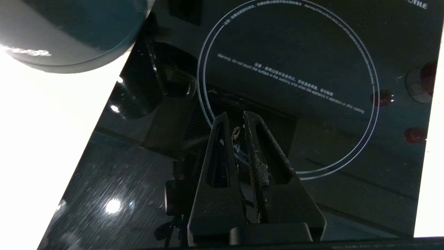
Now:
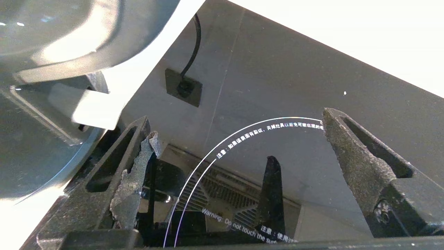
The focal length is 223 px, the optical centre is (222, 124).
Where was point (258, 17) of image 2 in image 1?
out of view
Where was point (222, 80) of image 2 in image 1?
out of view
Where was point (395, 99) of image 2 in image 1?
out of view
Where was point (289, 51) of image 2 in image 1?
out of view
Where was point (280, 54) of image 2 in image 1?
out of view
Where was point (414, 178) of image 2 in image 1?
on the gripper
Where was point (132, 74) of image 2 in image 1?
out of view
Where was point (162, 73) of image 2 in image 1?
out of view
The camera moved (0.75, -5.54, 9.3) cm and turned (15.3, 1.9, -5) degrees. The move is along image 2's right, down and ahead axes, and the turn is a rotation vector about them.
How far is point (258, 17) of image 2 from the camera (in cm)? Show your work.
Same point in image 1: out of view, so can't triangulate
Depth ≈ 18.9 cm
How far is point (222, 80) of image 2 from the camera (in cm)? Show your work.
Same point in image 1: out of view, so can't triangulate
Depth ≈ 16.2 cm
